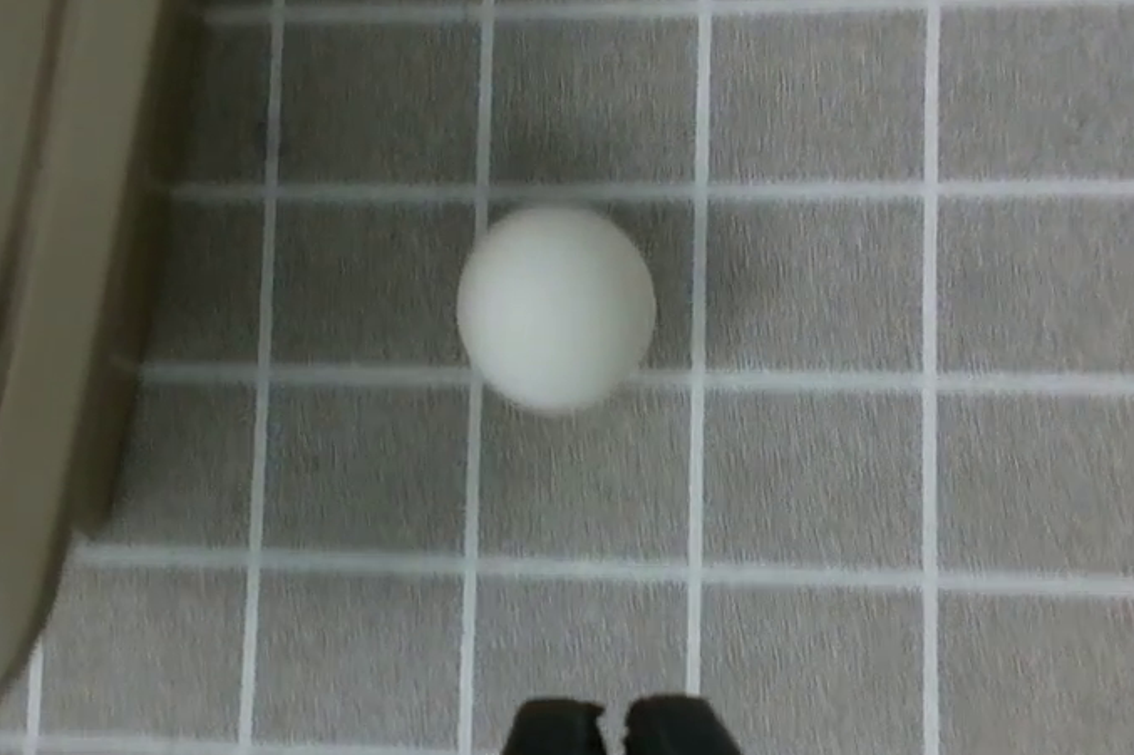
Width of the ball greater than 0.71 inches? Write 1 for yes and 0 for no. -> 1
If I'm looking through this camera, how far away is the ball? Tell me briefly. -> Around 11.6 inches.
